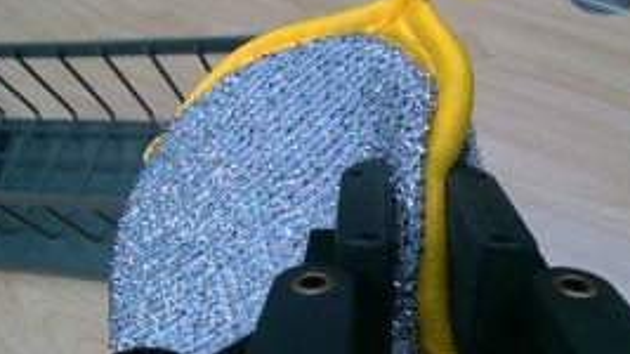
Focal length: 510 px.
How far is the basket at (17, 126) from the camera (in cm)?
29.4
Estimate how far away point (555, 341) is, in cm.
6.4
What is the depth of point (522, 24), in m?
0.353
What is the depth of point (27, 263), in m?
0.303
